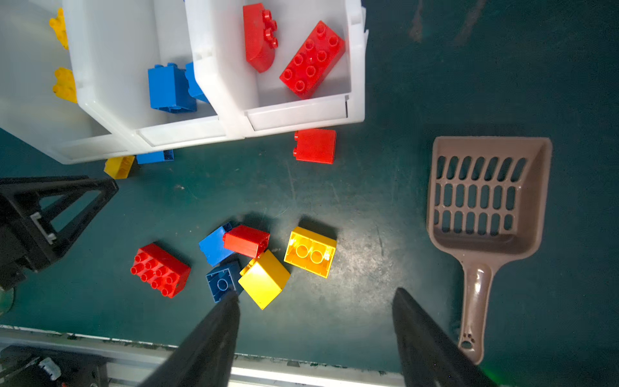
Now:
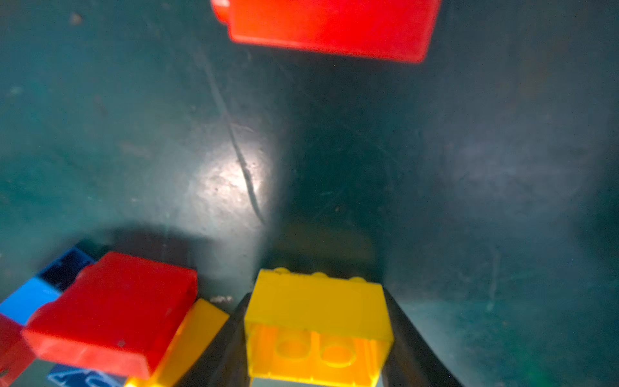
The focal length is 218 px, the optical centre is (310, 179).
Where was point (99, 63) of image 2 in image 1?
[261, 164]
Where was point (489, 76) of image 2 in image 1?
[356, 168]
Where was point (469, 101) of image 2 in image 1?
[353, 174]
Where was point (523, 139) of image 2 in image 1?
[370, 185]
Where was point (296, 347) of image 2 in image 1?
[304, 248]
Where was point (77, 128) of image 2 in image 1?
[248, 180]
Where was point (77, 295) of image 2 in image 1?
[237, 229]
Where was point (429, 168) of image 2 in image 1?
[346, 193]
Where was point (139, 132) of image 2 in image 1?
[265, 181]
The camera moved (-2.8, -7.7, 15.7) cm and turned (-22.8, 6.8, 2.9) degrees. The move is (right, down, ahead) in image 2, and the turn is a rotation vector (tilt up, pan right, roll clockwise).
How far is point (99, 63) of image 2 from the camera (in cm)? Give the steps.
In image 1: (261, 164)
Lens distortion: small, but non-square pixels can throw off triangulation
Depth by eye ≈ 6.2 cm
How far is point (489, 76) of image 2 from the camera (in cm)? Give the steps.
In image 1: (356, 168)
Lens distortion: small, but non-square pixels can throw off triangulation
Depth by eye ≈ 5.7 cm
